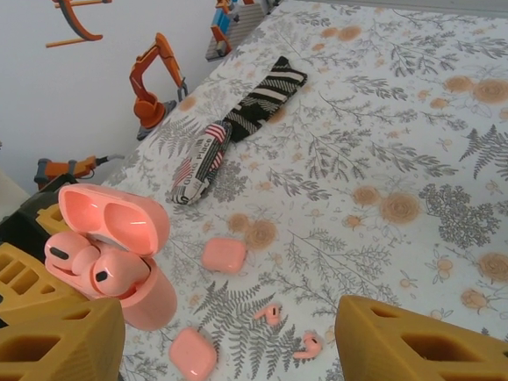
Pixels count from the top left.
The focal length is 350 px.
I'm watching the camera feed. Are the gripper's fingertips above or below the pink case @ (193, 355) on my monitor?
Above.
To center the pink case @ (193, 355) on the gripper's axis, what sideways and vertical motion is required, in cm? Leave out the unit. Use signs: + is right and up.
-4.0, -27.3
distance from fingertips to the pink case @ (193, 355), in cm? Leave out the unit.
34.1
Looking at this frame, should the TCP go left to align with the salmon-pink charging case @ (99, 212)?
Yes.
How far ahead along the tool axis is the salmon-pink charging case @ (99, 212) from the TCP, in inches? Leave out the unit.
1.9
